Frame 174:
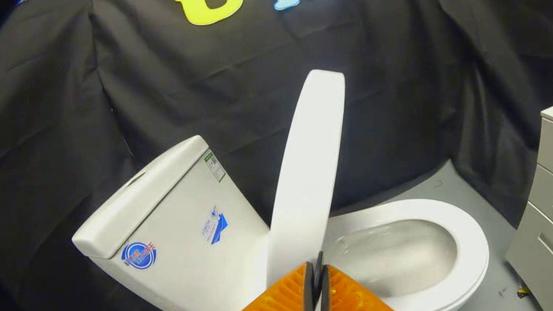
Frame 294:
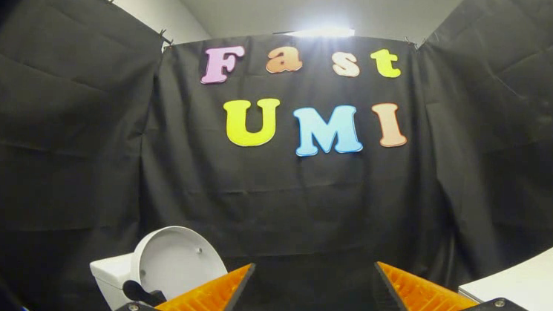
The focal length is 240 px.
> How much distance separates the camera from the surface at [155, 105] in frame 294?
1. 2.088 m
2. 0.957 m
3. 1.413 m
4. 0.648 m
3
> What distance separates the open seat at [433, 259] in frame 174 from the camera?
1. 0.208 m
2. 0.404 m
2
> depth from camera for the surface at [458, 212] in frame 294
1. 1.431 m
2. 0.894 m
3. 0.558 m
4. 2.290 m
2
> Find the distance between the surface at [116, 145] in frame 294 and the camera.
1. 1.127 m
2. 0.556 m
1
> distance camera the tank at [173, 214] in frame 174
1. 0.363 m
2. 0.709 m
1
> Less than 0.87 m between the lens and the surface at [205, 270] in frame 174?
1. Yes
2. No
1
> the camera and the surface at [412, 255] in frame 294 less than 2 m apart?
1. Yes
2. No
1
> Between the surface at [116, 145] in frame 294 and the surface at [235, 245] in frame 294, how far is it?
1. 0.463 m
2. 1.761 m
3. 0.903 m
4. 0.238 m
3
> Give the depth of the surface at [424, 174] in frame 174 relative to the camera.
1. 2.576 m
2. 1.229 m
2
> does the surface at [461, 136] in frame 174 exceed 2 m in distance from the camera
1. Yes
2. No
2
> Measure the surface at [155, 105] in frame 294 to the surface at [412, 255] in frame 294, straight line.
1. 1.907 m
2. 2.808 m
1
